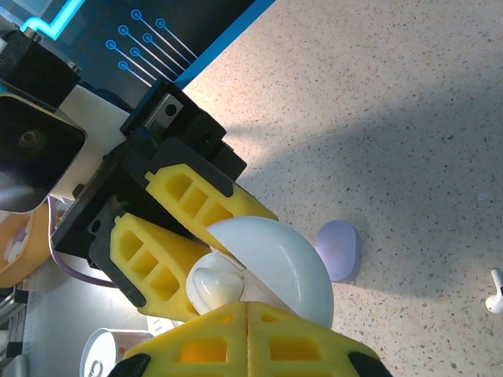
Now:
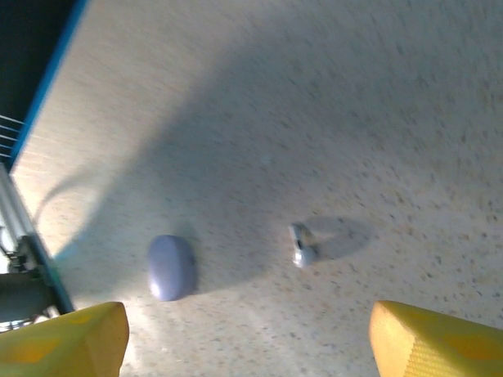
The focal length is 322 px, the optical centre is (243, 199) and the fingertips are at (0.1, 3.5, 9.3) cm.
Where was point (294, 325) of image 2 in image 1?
[459, 358]
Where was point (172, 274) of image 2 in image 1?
[344, 260]
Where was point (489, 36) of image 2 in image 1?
out of view
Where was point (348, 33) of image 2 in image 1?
out of view
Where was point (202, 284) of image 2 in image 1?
[361, 279]
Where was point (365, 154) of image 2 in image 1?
out of view
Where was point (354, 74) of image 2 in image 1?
out of view
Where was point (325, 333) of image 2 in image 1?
out of view
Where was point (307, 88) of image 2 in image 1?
out of view
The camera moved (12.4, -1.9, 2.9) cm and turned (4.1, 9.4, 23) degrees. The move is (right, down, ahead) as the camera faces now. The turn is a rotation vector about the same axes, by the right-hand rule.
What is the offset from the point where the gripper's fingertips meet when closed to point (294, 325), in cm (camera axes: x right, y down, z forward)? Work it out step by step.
Match in image 1: (459, 358)
Lens distortion: small
Corrected for the turn = (459, 358) rotated by (-4.1, -9.4, -23) degrees = (439, 288)
Parallax in x = 439 - 294 = 145 px
Pixels from centre = 439 - 243 = 196 px
Depth = (focal length × move right - pixels from centre × move ahead) / parallax = (322 × 12.4 - 196 × 2.9) / 145 = (3992.8 - 568.4) / 145 = 3424.4 / 145 = 23.6 cm
Right of the camera = (x - centre x) × depth / focal length = (294 - 243) × 23.6 / 322 = 3.7 cm
Down from the camera = (y - centre y) × depth / focal length = (325 - 199) × 23.6 / 322 = 9.2 cm
From the fingertips = (right, down, depth) - fingertips = (3.7, 9.2, 23.6) - (0.1, 3.5, 9.3) = (3.6, 5.7, 14.3) cm
Would the fingertips close on that exact spot? no
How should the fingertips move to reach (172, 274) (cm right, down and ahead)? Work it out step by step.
Match in image 1: (344, 260)
Lens distortion: small
Corrected for the turn = (344, 260) rotated by (-4.1, -9.4, -23) degrees = (310, 248)
Parallax in x = 310 - 172 = 138 px
Pixels from centre = 310 - 243 = 67 px
Depth = (focal length × move right - pixels from centre × move ahead) / parallax = (322 × 12.4 - 67 × 2.9) / 138 = (3992.8 - 194.3) / 138 = 3798.5 / 138 = 27.5 cm
Right of the camera = (x - centre x) × depth / focal length = (172 - 243) × 27.5 / 322 = -6.1 cm
Down from the camera = (y - centre y) × depth / focal length = (274 - 199) × 27.5 / 322 = 6.4 cm
From the fingertips = (right, down, depth) - fingertips = (-6.1, 6.4, 27.5) - (0.1, 3.5, 9.3) = (-6.2, 2.9, 18.2) cm
Would the fingertips close on that exact spot? no
